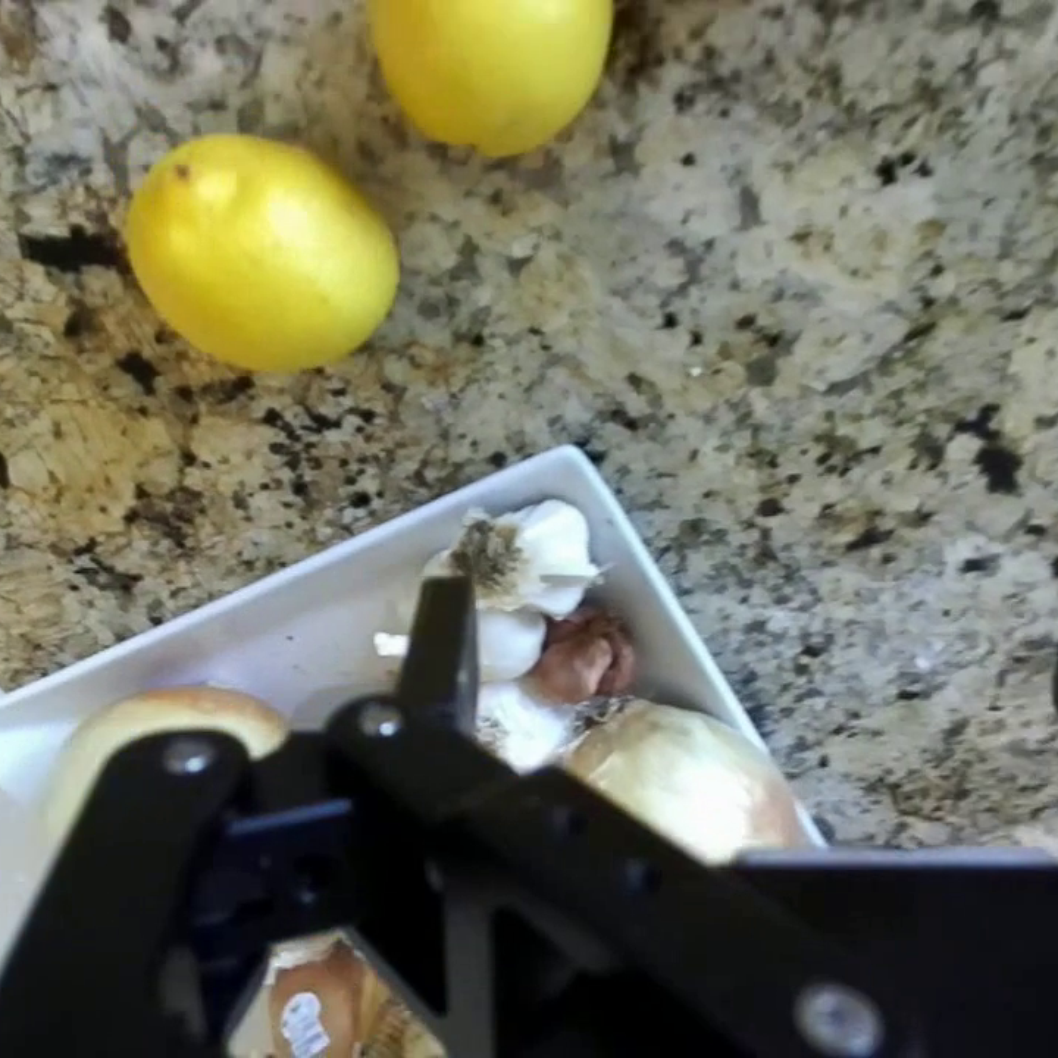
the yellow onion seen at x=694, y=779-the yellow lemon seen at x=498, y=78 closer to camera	The yellow lemon
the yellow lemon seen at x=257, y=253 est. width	67mm
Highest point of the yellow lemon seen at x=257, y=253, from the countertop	59mm
